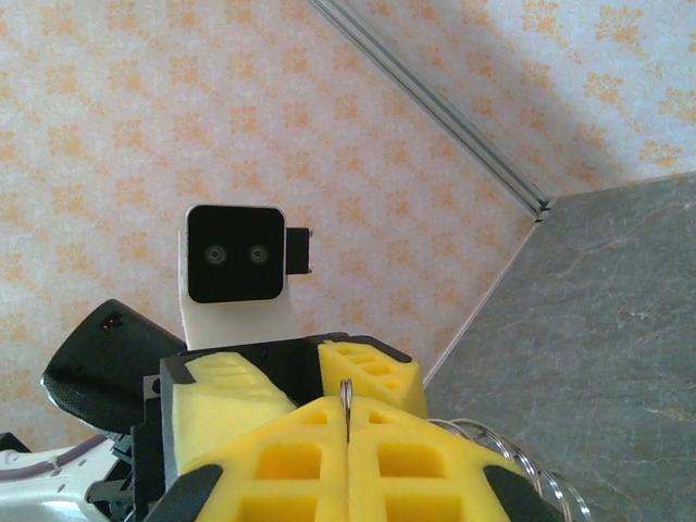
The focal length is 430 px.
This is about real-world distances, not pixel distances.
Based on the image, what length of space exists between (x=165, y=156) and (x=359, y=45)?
39.5cm

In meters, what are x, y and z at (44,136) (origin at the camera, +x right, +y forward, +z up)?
(-0.490, 0.669, 0.192)

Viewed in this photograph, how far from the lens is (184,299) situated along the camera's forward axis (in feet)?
0.575

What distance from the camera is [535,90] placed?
2.049 feet

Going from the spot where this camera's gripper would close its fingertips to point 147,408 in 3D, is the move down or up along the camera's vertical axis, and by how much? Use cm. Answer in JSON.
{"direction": "down", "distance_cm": 2.3}

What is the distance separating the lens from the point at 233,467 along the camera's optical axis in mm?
63

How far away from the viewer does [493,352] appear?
0.637m

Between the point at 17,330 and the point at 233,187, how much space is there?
1.338 feet

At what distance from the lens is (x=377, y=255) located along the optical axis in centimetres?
79.9

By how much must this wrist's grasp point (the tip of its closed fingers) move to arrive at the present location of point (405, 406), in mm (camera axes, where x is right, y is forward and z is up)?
(14, 21, -5)

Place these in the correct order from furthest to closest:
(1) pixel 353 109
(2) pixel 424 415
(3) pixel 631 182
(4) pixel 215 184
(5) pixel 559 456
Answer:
(1) pixel 353 109 → (4) pixel 215 184 → (3) pixel 631 182 → (5) pixel 559 456 → (2) pixel 424 415

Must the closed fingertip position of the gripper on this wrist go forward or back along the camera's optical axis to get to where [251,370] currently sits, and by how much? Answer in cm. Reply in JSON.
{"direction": "forward", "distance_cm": 3.8}

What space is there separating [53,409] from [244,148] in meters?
0.531

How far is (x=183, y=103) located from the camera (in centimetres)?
71.3

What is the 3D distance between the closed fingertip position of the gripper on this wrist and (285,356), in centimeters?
9.1

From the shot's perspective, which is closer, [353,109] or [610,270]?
[610,270]

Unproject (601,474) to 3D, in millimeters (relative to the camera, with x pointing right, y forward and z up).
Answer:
(231, 390, -201)

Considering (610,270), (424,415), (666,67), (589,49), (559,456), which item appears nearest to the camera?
(424,415)

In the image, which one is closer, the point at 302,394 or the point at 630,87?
the point at 302,394

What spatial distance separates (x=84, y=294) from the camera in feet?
2.261

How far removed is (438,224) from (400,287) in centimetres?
14.3

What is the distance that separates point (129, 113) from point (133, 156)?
0.228ft

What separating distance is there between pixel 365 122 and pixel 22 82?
1.825 feet

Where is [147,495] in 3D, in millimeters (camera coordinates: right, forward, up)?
(-74, 152, -86)

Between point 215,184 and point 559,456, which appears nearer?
point 559,456

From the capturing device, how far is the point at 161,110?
2.315ft

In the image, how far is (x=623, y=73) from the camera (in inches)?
19.98
